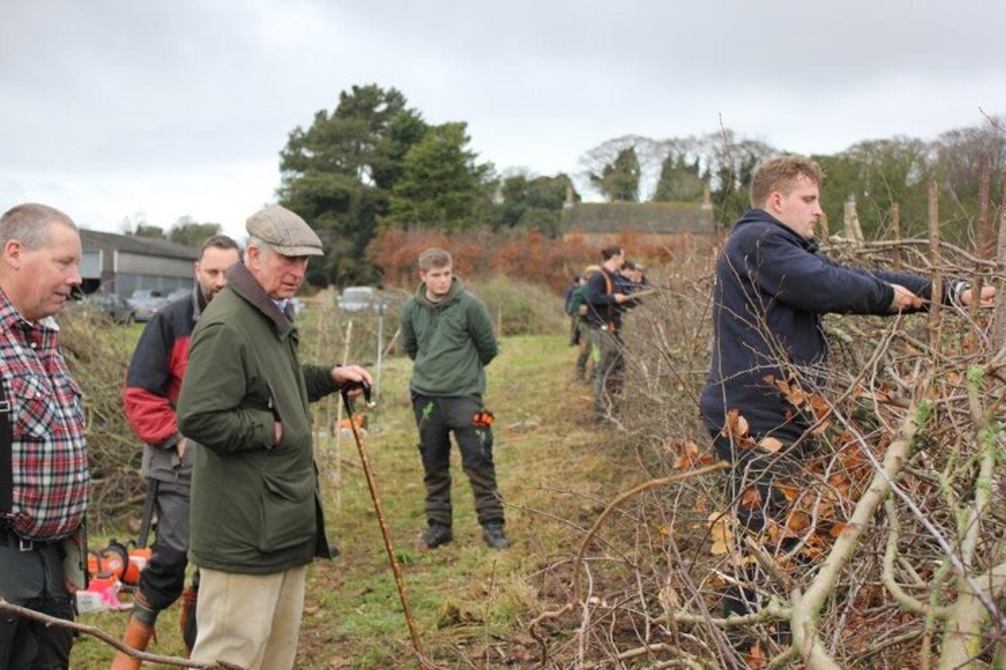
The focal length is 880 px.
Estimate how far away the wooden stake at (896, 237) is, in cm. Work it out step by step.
Endpoints: (894, 201), (897, 270)
Actual size: about 32.0 cm
Size in the image = sqrt((897 - 894)^2 + (270 - 201)^2) = 69 px
Depth = focal length * actual size / size in the image = 880 * 32.0 / 69 = 408.1 cm
